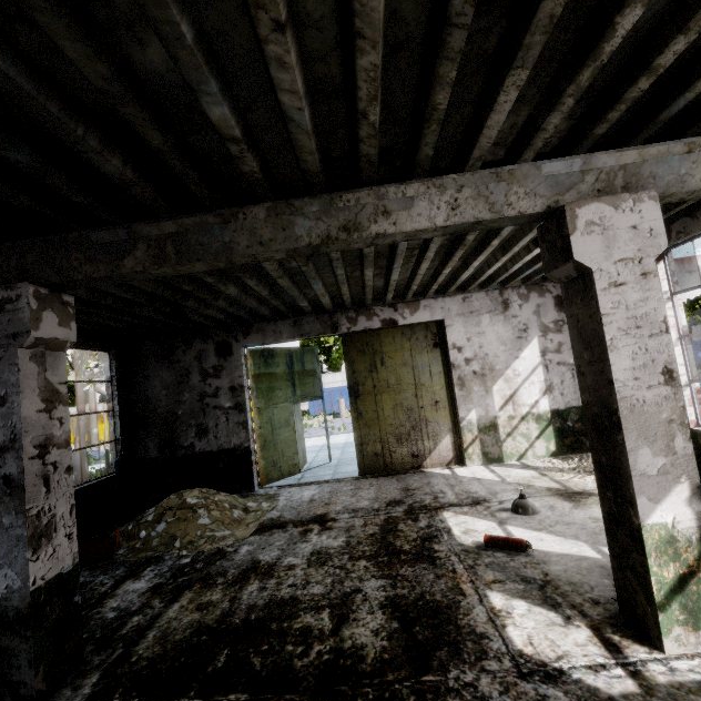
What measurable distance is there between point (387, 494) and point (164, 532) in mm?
4473

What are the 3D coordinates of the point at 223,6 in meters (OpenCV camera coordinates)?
(-0.69, -1.87, 1.93)

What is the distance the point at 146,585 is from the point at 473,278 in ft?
27.7

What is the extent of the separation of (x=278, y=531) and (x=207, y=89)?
6.57 meters

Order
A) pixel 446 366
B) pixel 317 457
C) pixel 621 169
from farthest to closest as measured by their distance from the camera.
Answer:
pixel 317 457 > pixel 446 366 > pixel 621 169

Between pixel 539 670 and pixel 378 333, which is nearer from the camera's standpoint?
pixel 539 670

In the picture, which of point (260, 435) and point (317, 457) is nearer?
point (260, 435)

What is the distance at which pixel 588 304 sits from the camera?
3.33 meters

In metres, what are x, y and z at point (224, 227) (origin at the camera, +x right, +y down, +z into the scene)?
(-1.23, -1.19, 3.46)

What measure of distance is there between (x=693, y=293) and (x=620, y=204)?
3368 inches

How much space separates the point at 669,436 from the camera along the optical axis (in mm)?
3064

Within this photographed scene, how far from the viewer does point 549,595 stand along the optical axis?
3.85 m

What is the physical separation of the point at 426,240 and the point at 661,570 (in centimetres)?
465

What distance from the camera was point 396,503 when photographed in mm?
7213

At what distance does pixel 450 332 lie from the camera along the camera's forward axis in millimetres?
9431

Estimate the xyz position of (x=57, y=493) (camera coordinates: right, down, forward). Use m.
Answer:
(-3.02, 1.47, 3.64)

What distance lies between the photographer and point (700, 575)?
2.96 meters

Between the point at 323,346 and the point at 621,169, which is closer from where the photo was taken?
the point at 621,169

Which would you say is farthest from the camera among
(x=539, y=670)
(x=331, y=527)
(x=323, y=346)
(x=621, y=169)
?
(x=323, y=346)

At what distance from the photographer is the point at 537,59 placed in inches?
100

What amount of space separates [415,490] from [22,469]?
21.9 feet

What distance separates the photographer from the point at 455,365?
9358 millimetres

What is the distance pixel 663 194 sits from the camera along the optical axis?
11.1 ft
